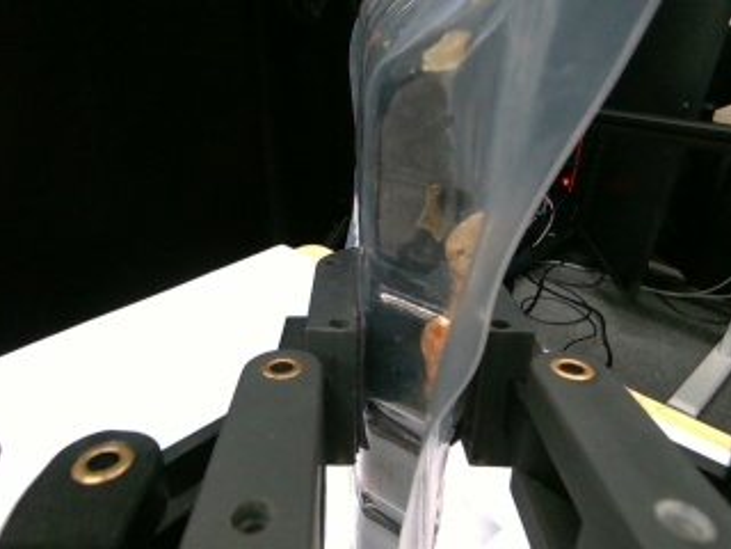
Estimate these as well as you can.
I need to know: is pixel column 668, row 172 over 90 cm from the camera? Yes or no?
yes
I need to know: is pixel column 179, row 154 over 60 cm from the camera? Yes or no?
yes
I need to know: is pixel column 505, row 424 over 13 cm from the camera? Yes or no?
no
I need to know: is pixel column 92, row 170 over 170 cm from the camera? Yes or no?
no
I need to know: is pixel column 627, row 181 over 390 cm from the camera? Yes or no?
no
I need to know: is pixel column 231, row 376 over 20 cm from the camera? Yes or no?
yes
